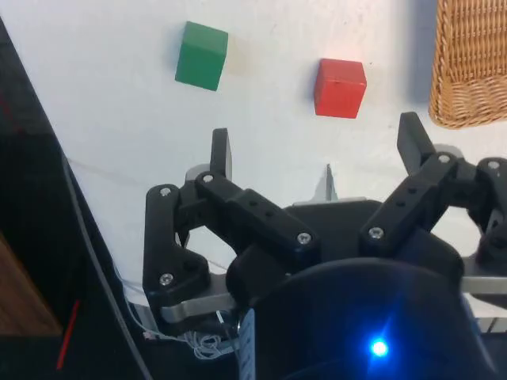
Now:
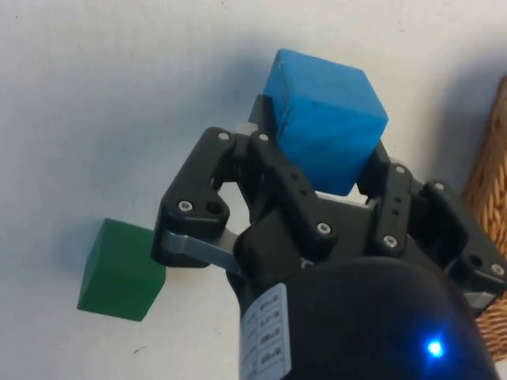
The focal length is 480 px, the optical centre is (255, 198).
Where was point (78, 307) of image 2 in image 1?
[176, 78]
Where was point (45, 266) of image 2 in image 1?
[154, 65]
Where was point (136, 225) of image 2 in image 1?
[207, 25]
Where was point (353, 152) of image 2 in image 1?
out of view
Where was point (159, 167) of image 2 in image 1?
out of view
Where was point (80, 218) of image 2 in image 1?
[171, 23]
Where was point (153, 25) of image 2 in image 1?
out of view
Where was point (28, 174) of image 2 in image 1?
out of view
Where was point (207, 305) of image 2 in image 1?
[265, 96]
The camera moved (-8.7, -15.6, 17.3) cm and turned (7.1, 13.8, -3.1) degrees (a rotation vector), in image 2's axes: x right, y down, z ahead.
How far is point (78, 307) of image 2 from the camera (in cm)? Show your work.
Same point in image 1: (176, 78)
Lens distortion: small
Corrected for the turn = (176, 78) rotated by (-7.1, -13.8, 3.1) degrees = (59, 126)
Parallax in y = 126 - 307 = -181 px
Pixels from centre = 126 - 198 = -72 px
Depth = (focal length · move down - pixels from centre · move ahead) / parallax = (480 · (-15.6) - (-72) · 17.3) / (-181) = (-7488 - (-1245.6)) / (-181) = -6242.4 / (-181) = 34.5 cm
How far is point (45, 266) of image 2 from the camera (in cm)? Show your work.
Same point in image 1: (154, 65)
Lens distortion: small
Corrected for the turn = (154, 65) rotated by (-7.1, -13.8, 3.1) degrees = (35, 111)
Parallax in y = 111 - 266 = -155 px
Pixels from centre = 111 - 198 = -87 px
Depth = (focal length · move down - pixels from centre · move ahead) / parallax = (480 · (-15.6) - (-87) · 17.3) / (-155) = (-7488 - (-1505.1)) / (-155) = -5982.9 / (-155) = 38.6 cm
